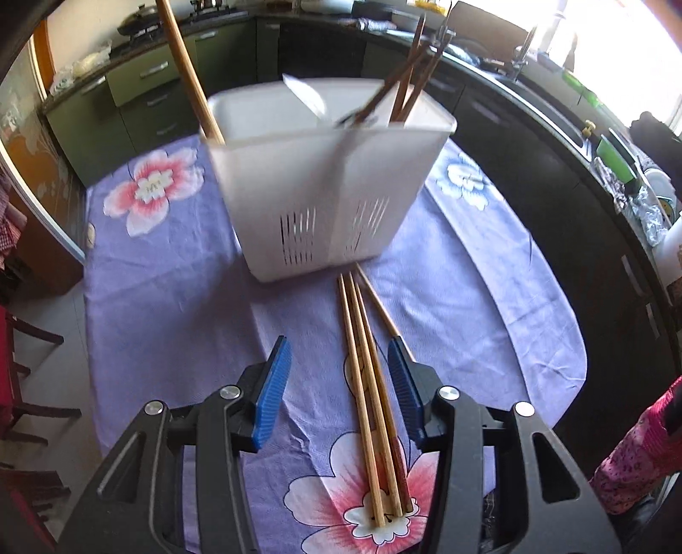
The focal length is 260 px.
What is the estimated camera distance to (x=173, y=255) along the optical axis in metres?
0.239

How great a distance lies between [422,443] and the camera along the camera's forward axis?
6.2cm

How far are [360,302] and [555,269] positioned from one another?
2.424 ft

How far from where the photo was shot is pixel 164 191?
276 millimetres

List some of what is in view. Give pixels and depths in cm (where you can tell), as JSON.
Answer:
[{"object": "white plastic utensil holder", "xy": [324, 188], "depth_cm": 14.6}, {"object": "purple flowered tablecloth", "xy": [171, 273], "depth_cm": 23.1}, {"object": "long wooden stick", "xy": [188, 73]}]

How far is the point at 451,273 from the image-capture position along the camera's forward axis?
27.1cm

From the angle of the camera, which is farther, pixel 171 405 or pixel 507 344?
pixel 507 344

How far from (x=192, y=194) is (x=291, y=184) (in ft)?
0.712

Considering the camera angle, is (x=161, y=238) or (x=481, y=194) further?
(x=481, y=194)

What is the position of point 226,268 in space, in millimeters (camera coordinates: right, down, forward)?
(-110, -11, 241)

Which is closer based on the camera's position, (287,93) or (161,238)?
(287,93)

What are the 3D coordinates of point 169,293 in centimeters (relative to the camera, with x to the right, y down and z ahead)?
(-16.9, 1.4, 22.1)

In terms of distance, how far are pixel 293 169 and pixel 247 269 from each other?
5.64 inches

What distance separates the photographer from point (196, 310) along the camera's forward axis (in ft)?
0.718

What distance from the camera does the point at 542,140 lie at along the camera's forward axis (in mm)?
441

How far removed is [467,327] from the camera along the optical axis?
0.806 ft

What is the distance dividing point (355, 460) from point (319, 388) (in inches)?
2.81

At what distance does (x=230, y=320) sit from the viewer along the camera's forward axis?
0.220 metres
